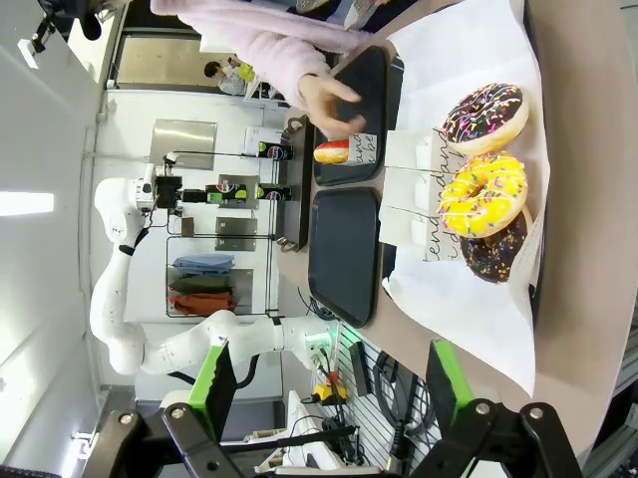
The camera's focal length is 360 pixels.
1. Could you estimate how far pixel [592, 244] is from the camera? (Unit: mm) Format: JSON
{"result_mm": 243}
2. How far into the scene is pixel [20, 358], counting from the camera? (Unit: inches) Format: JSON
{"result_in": 88.4}
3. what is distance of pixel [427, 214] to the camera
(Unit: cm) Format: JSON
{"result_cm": 38.1}
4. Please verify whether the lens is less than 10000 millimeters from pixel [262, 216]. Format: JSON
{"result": true}
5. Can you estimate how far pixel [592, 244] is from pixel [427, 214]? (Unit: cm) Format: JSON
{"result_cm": 18.1}
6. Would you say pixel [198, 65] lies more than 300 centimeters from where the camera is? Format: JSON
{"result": true}
